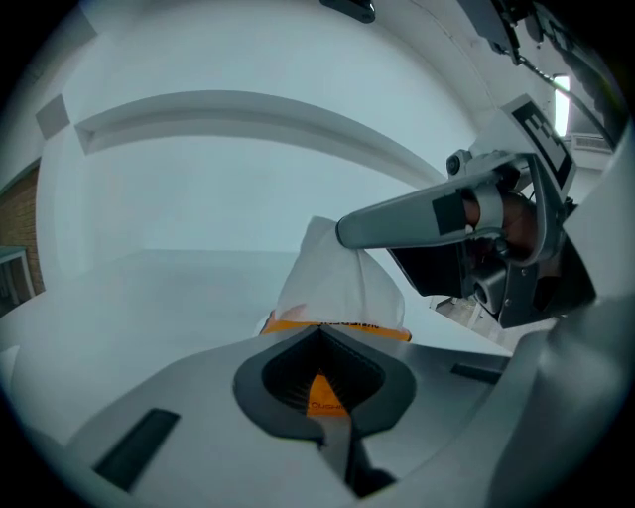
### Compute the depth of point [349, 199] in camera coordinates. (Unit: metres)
0.862

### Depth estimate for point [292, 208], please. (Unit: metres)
0.755

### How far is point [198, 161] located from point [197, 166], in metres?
0.026

